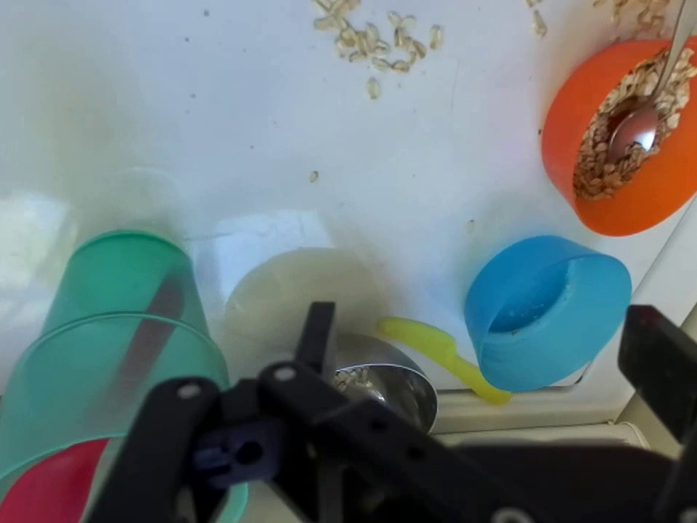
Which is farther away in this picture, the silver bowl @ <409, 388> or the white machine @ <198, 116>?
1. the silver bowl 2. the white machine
1
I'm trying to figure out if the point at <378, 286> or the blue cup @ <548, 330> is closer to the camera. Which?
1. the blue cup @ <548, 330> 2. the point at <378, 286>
2
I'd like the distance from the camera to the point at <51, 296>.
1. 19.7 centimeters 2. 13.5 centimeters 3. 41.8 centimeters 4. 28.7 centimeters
4
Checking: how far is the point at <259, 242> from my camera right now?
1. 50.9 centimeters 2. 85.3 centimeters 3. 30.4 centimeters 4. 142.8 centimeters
3
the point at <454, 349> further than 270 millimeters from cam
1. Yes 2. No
1
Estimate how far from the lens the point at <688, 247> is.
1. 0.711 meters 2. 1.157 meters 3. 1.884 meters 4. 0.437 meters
4
